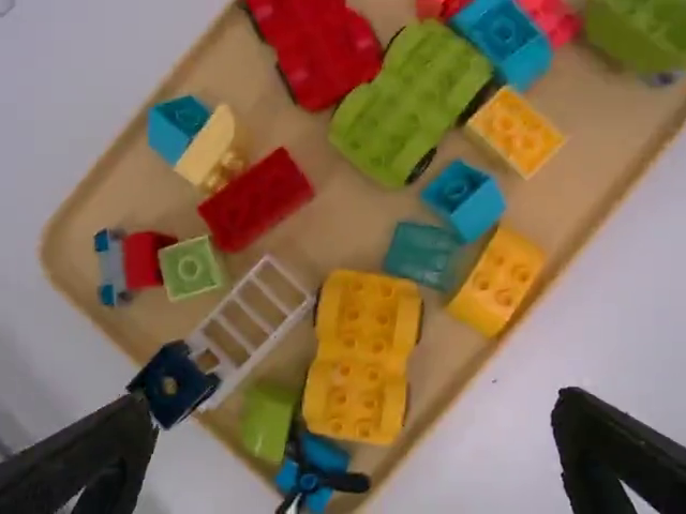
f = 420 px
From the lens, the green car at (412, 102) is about 24.6 centimeters away.
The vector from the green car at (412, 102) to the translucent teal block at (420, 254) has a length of 9.0 centimeters.
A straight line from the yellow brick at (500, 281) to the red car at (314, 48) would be 17.6 centimeters long.
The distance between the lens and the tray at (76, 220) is 28.4 centimeters.
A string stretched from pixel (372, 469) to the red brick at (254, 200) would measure 18.1 centimeters.
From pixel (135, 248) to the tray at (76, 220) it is 7.1 centimeters.
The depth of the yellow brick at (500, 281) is 23.9 centimeters.
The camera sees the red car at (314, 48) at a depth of 25.0 centimeters.
